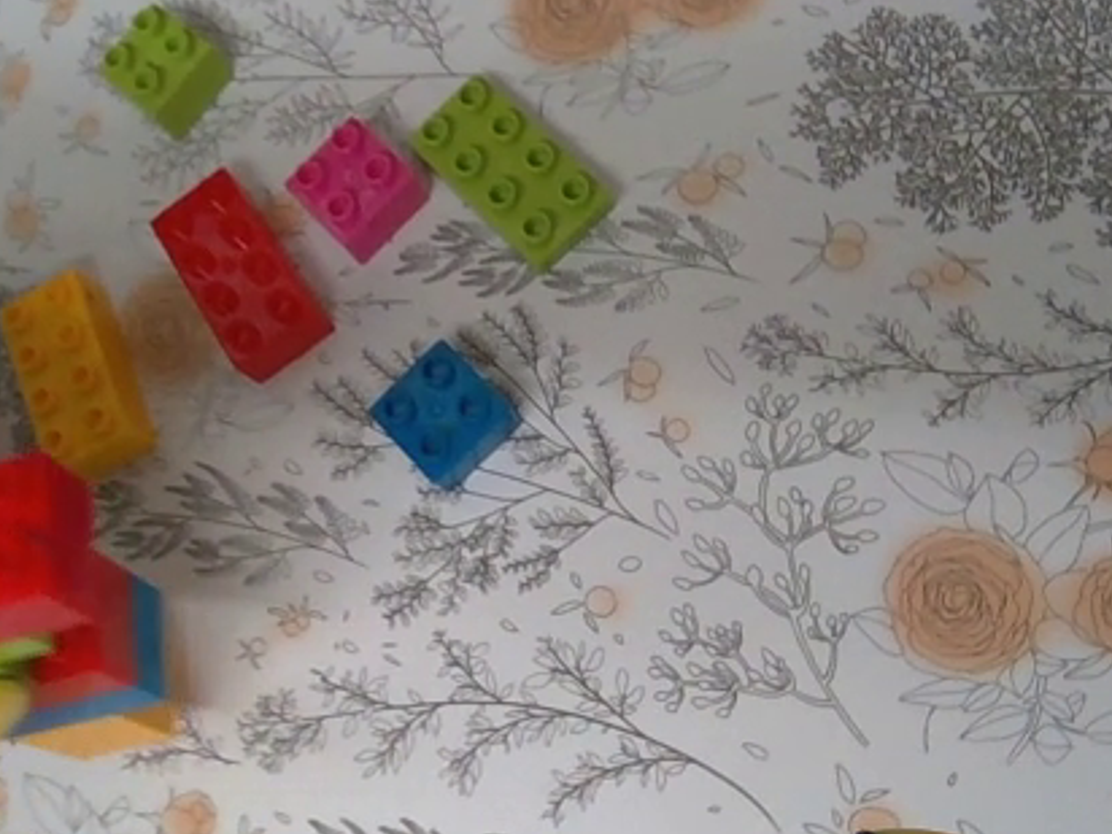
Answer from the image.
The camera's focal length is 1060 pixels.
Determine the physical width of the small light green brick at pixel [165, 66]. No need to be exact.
About 4 cm, judging by the image.
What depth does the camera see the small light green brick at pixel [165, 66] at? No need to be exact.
Somewhere near 36 cm.
